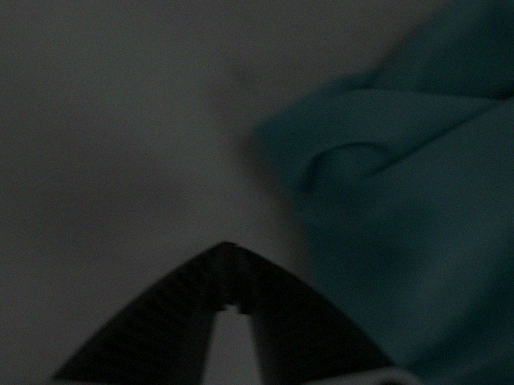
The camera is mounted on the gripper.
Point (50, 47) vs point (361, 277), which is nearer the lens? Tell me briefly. Point (50, 47) is the nearer one.
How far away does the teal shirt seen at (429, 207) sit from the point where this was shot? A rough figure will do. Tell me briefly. It's roughly 14 centimeters from the lens.
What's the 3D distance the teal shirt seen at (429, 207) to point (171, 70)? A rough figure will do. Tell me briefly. I'd say 9 centimeters.
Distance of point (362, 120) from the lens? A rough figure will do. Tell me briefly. It's 13 centimeters away.
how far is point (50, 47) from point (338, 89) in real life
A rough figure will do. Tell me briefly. Straight line: 9 centimeters.
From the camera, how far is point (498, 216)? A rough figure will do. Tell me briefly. 14 centimeters, roughly.
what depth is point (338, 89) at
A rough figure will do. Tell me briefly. Point (338, 89) sits about 13 centimeters away.
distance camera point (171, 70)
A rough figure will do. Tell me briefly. The depth is 13 centimeters.
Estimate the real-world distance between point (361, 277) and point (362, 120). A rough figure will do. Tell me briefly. That's roughly 6 centimeters.
